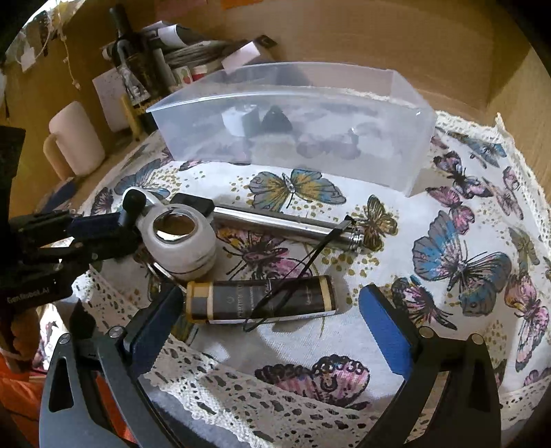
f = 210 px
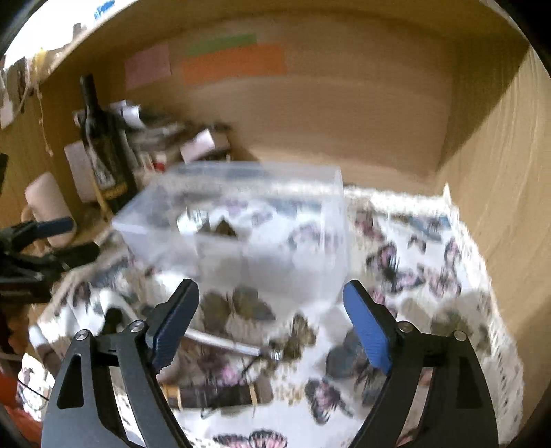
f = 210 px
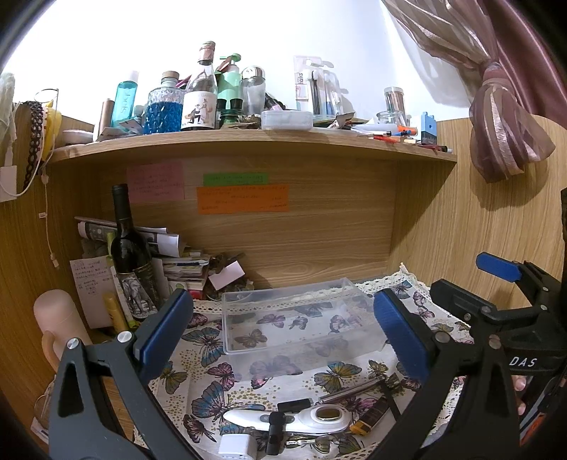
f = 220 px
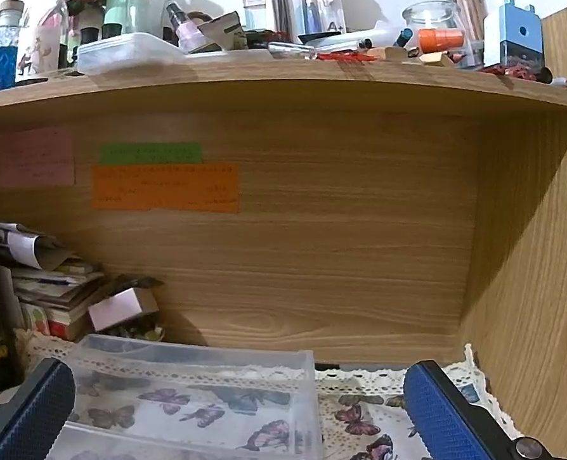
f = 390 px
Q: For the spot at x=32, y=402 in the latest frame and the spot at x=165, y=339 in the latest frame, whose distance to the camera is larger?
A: The spot at x=165, y=339 in the latest frame.
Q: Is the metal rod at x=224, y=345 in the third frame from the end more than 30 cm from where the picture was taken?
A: No.
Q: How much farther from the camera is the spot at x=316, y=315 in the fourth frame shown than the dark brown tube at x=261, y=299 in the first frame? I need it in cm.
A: 41.9 cm.
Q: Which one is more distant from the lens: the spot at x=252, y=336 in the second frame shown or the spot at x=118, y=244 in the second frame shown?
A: The spot at x=118, y=244 in the second frame shown.
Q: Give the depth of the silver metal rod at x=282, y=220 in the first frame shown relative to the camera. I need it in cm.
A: 13.8 cm.
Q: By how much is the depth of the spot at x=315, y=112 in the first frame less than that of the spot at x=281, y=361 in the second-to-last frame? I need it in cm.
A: 13.0 cm.
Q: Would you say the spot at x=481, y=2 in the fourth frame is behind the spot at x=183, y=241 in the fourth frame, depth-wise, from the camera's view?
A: No.
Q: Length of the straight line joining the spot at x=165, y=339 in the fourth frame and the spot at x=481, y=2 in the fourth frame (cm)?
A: 61.7 cm.
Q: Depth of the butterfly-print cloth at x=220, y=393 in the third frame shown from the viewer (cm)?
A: 23.0 cm.
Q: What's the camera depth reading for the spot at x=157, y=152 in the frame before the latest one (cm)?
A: 29.0 cm.
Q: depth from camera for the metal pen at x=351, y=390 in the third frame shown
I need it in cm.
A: 23.9 cm.
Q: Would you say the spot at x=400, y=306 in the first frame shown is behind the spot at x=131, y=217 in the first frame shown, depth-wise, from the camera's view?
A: No.
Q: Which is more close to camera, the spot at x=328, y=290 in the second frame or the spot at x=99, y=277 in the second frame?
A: The spot at x=328, y=290 in the second frame.
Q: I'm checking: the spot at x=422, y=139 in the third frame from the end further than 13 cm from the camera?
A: Yes.
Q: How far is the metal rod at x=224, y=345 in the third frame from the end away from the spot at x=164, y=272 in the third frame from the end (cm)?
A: 12.5 cm.
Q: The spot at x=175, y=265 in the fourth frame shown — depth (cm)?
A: 51.5 cm.
